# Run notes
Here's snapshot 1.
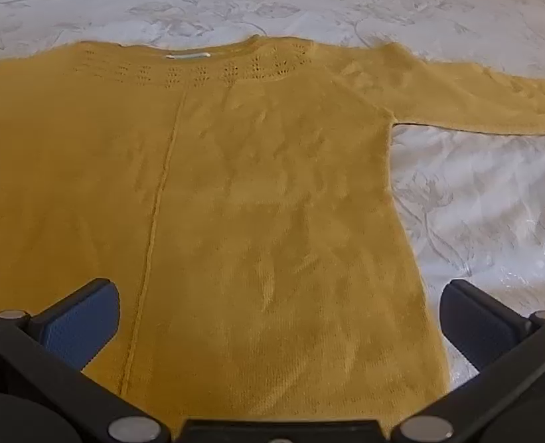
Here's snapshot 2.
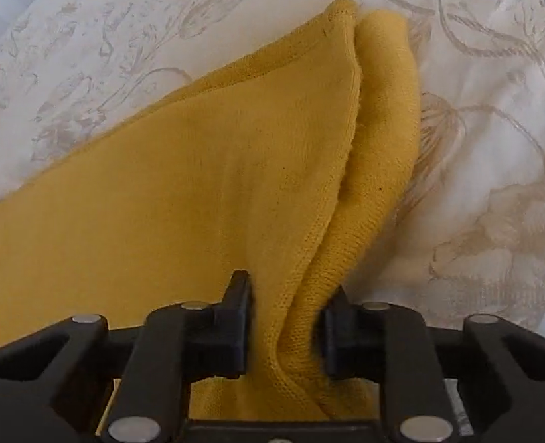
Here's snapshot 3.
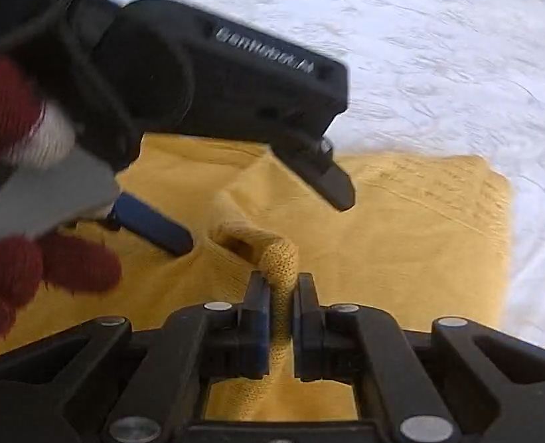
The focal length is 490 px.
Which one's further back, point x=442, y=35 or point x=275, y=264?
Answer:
point x=442, y=35
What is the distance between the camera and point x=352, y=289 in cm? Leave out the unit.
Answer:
19.7
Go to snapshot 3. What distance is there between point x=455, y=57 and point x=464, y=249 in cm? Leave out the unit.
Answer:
42.7
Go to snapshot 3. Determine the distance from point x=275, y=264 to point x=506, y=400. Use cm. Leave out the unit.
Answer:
7.3
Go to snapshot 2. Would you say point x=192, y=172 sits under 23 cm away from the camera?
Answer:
yes
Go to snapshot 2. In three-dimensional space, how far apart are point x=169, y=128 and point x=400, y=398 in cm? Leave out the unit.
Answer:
16.4
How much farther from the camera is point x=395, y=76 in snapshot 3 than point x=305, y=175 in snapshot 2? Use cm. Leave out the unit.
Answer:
35.3
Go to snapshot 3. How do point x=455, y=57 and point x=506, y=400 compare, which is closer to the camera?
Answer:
point x=506, y=400
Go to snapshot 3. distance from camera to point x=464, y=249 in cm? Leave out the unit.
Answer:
21.0
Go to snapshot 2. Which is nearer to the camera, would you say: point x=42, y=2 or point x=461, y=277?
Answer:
point x=461, y=277
